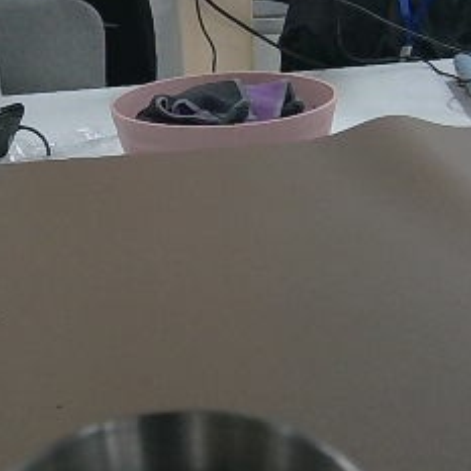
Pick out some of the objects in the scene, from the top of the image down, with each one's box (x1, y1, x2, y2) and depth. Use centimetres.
1. pink bowl: [111, 71, 336, 154], 75.7 cm
2. dark cloth: [137, 79, 305, 125], 80.4 cm

